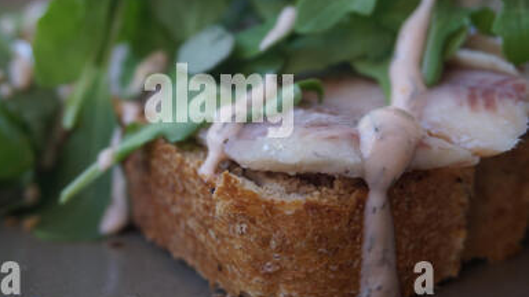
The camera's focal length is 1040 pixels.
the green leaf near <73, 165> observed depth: 0.280 metres
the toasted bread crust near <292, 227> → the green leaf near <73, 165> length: 0.085 metres
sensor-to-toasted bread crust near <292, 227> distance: 0.215 metres
